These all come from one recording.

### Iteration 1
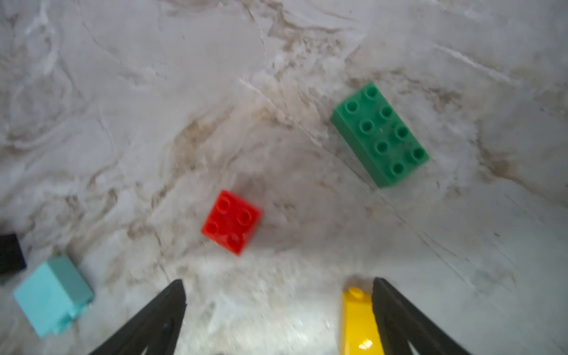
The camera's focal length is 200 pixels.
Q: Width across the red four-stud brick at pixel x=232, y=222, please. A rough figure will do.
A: roughly 33 mm

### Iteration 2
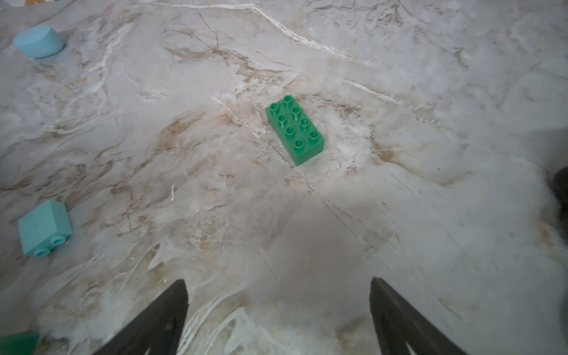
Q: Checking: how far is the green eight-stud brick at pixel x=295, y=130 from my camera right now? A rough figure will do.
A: 188 mm from the camera.
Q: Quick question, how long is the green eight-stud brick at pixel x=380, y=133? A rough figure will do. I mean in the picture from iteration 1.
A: close to 62 mm
